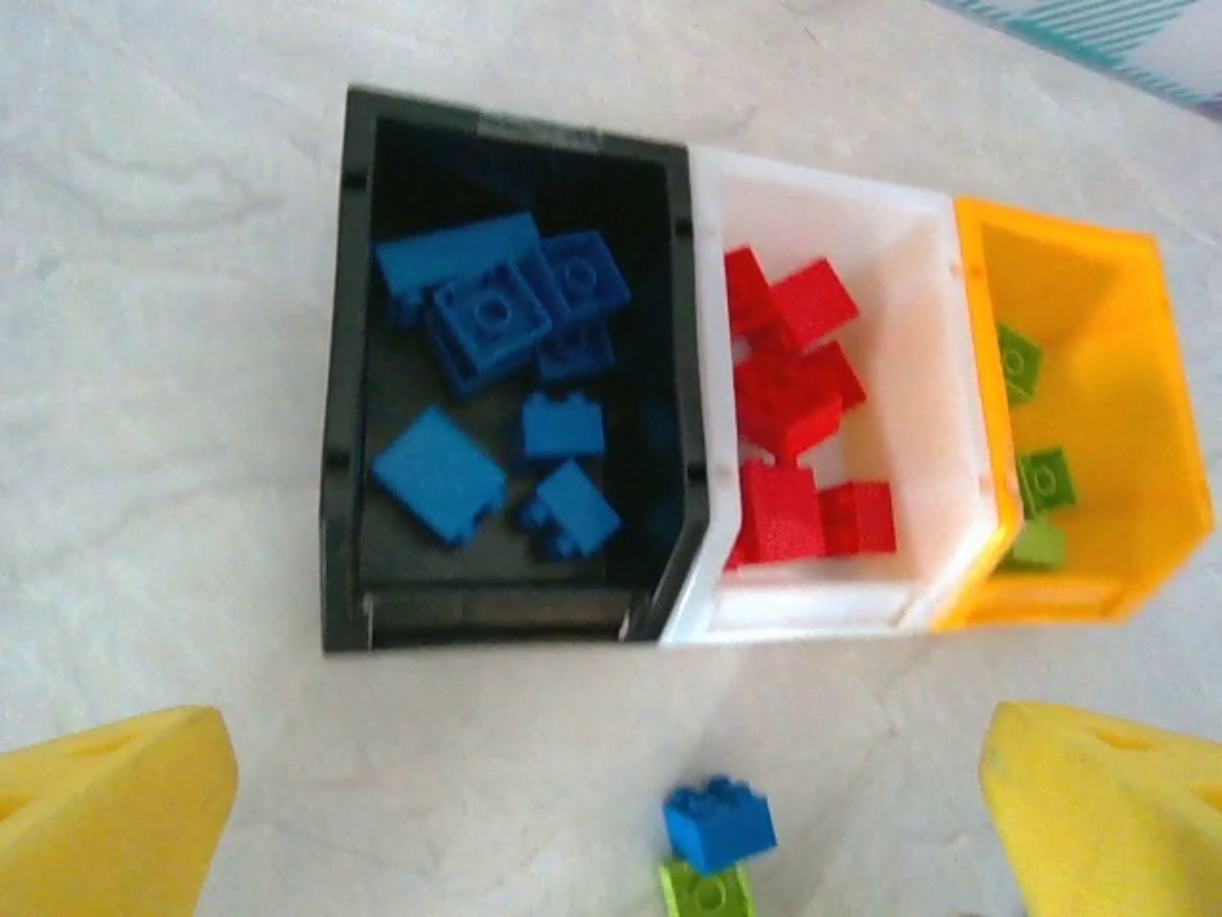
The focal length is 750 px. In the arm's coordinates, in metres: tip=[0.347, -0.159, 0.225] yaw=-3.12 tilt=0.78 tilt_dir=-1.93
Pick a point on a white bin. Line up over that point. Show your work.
White bin: pixel (860, 211)
Going straight down, the gripper lands at: (414, 686)
Offset right in the image ~ 0.159 m
Offset up in the image ~ 0.186 m
Image right, in the arm's axes = (cos(yaw), sin(yaw)) = (cos(-3.12), sin(-3.12)) = (-1.000, -0.022)
Image up, in the arm's axes = (-sin(yaw), cos(yaw)) = (0.022, -1.000)
Move = offset right * image right + offset up * image up = 0.159 * (-1.000, -0.022) + 0.186 * (0.022, -1.000) = (-0.155, -0.189) m
Goal = tip + move = (0.347, -0.159) + (-0.155, -0.189) = (0.192, -0.348) m
Length of the move = sqrt((-0.155)**2 + (-0.189)**2) = 0.244 m
Lined up before the move (within 0.02 m)? 0.244 >= 0.02, so no
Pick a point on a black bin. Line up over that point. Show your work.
Black bin: pixel (338, 383)
Going straight down, the gripper lands at: (414, 686)
Offset right in the image ~ -0.035 m
Offset up in the image ~ 0.089 m
Image right, in the arm's axes = (cos(yaw), sin(yaw)) = (cos(-3.12), sin(-3.12)) = (-1.000, -0.022)
Image up, in the arm's axes = (-sin(yaw), cos(yaw)) = (0.022, -1.000)
Move = offset right * image right + offset up * image up = -0.035 * (-1.000, -0.022) + 0.089 * (0.022, -1.000) = (0.037, -0.088) m
Goal = tip + move = (0.347, -0.159) + (0.037, -0.088) = (0.384, -0.247) m
Length of the move = sqrt(0.037**2 + (-0.088)**2) = 0.095 m
Lined up before the move (within 0.02 m)? 0.095 >= 0.02, so no
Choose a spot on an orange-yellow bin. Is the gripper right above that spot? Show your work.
Orange-yellow bin: pixel (1146, 306)
Going straight down, the gripper lands at: (414, 686)
Offset right in the image ~ 0.312 m
Offset up in the image ~ 0.164 m
Image right, in the arm's axes = (cos(yaw), sin(yaw)) = (cos(-3.12), sin(-3.12)) = (-1.000, -0.022)
Image up, in the arm's axes = (-sin(yaw), cos(yaw)) = (0.022, -1.000)
Move = offset right * image right + offset up * image up = 0.312 * (-1.000, -0.022) + 0.164 * (0.022, -1.000) = (-0.308, -0.171) m
Goal = tip + move = (0.347, -0.159) + (-0.308, -0.171) = (0.039, -0.330) m
Length of the move = sqrt((-0.308)**2 + (-0.171)**2) = 0.352 m
Lined up (within 0.02 m)? 0.352 >= 0.02, so no
